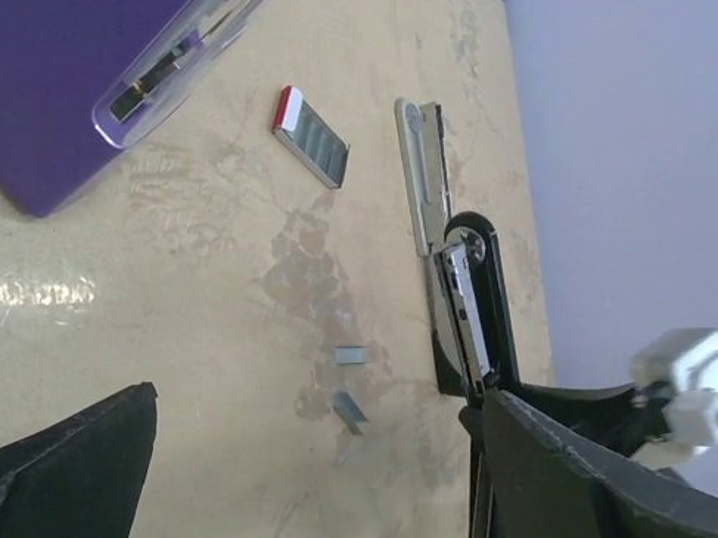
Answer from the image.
The z-distance from the camera to the point at (645, 236) is 84.0 centimetres.
The point at (338, 68) has a depth from the camera of 47.9 centimetres.
For the point at (587, 361) versus the point at (174, 442), the deeper object is the point at (587, 361).
Of the point at (344, 19) and the point at (168, 28), the one farther from the camera is the point at (344, 19).
The point at (37, 470) appears at a camera distance of 8.7 centimetres.
